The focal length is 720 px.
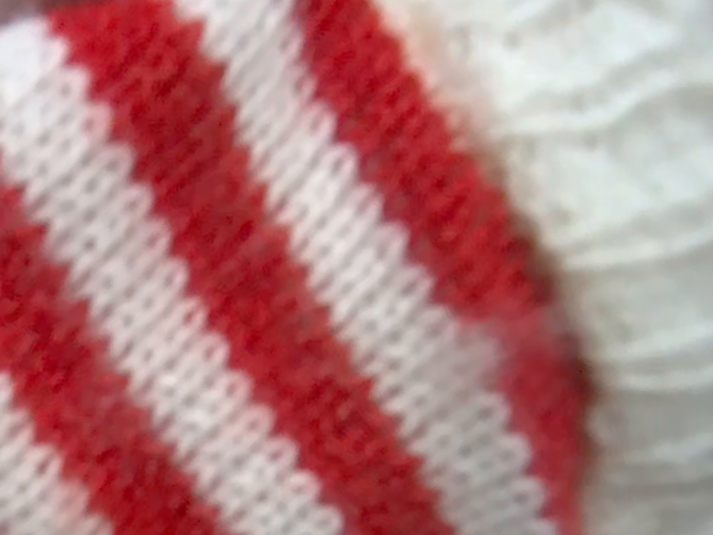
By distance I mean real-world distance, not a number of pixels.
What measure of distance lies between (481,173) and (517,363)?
0.01 metres

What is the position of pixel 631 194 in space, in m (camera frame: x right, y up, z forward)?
(0.019, 0.004, 0.067)

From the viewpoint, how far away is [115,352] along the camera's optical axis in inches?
2.26

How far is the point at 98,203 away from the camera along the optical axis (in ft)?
0.19

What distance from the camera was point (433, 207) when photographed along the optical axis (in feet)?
0.22

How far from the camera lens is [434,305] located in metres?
0.07

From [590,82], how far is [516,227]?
1.1 cm

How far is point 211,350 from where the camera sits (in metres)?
0.06

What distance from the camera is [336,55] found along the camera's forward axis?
6.6 centimetres

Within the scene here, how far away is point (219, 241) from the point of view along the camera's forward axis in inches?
2.42

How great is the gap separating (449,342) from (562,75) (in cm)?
2.1

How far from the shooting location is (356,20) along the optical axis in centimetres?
6.7

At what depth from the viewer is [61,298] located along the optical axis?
5.6 centimetres

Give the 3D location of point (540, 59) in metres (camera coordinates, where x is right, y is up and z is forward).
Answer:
(0.013, 0.015, 0.068)

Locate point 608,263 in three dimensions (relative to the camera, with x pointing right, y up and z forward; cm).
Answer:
(1.8, 0.0, 6.7)

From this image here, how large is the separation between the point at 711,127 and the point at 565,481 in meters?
0.03
